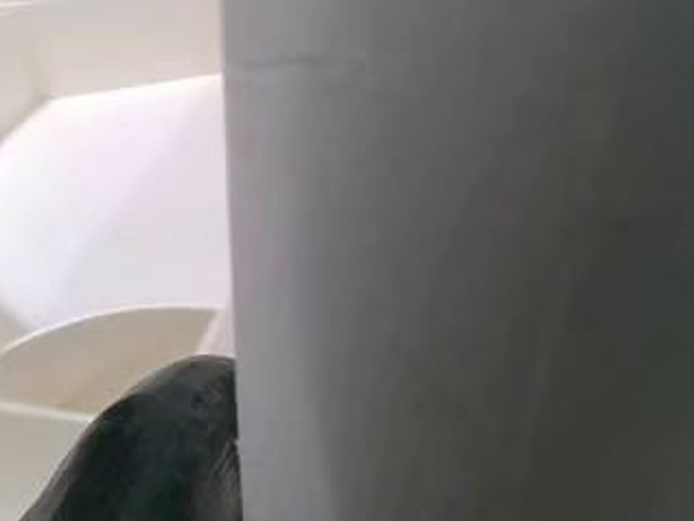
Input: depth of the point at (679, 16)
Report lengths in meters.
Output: 0.042 meters
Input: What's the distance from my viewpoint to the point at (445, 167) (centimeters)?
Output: 4.7 centimeters
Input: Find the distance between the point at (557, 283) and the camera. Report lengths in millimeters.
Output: 48 millimeters
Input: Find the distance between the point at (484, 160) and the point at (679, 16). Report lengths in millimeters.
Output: 12 millimeters
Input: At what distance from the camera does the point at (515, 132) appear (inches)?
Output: 1.8 inches
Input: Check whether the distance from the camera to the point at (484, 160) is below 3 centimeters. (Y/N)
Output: N
